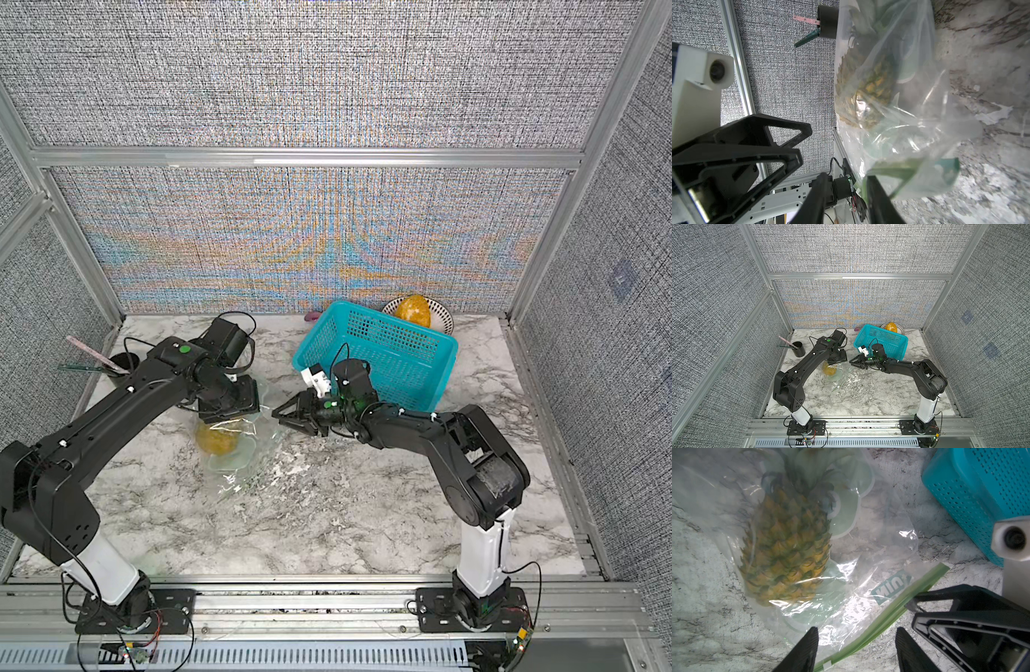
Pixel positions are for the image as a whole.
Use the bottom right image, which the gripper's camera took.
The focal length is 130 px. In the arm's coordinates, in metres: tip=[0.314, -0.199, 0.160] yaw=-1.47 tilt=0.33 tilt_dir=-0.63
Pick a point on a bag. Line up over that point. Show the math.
Bag: pixel (875, 549)
Spot straight below the gripper: (837, 571)
Offset right in the picture ≈ 0.072 m
Offset up in the picture ≈ 0.039 m
Picture right, in the arm's axes = (cos(yaw), sin(yaw)) = (cos(-1.47), sin(-1.47)) = (0.101, -0.995)
Picture up, in the arm's axes = (-sin(yaw), cos(yaw)) = (0.995, 0.101)
Move = offset right × picture right + offset up × picture up = 0.072 × (0.101, -0.995) + 0.039 × (0.995, 0.101) = (0.046, -0.068) m
New position = tip + move = (0.314, -0.199) + (0.046, -0.068) = (0.360, -0.267) m
Distance to move = √(0.046² + (-0.068)²) = 0.082 m
Lined up to begin with (within 0.02 m)? 0.082 ≥ 0.02, so no
